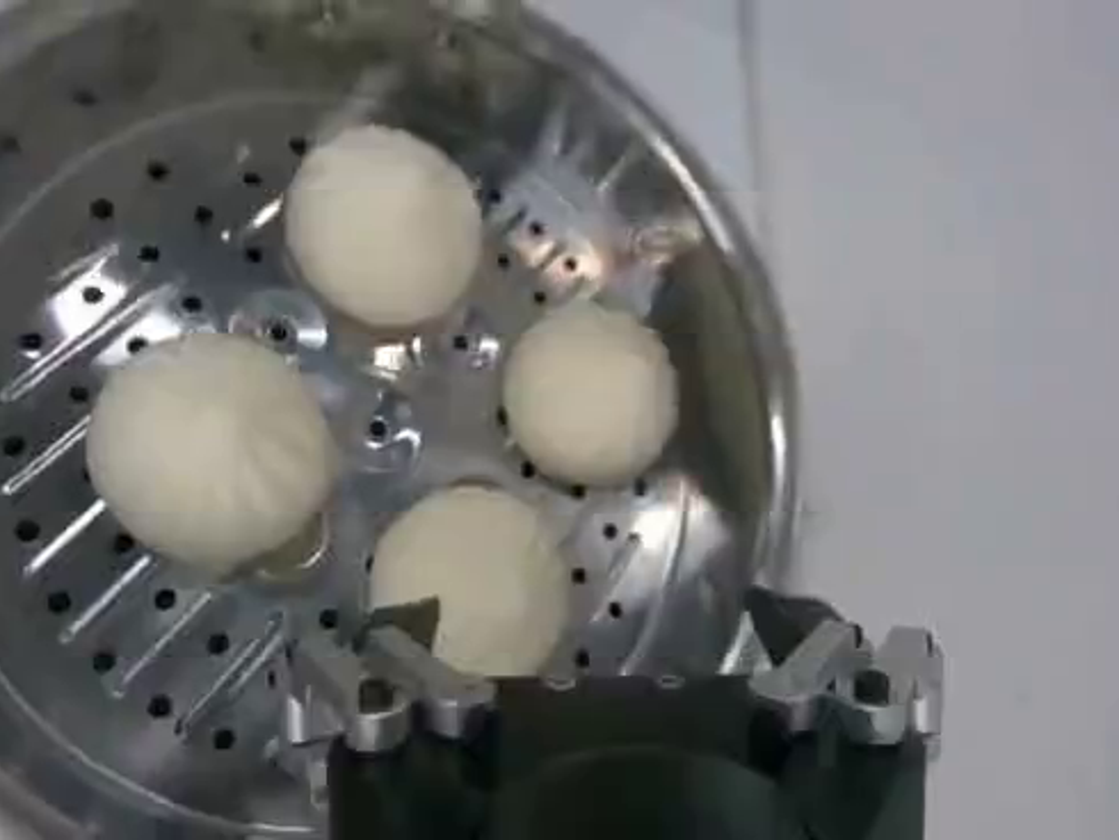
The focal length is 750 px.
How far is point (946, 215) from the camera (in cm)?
46.1
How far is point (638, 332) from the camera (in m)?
0.294
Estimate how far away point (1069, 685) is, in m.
0.402
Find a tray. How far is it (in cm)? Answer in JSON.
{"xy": [55, 297], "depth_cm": 25.4}
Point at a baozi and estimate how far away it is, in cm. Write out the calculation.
Pixel: (382, 222)
Opposite edges: (292, 181), (476, 273)
Apparent size = sqrt((476 - 292)^2 + (273 - 181)^2) = 206 px
Real size: about 7.2 cm
Distance = focal length * real size / apparent size = 750 * 7.2 / 206 = 26.2 cm
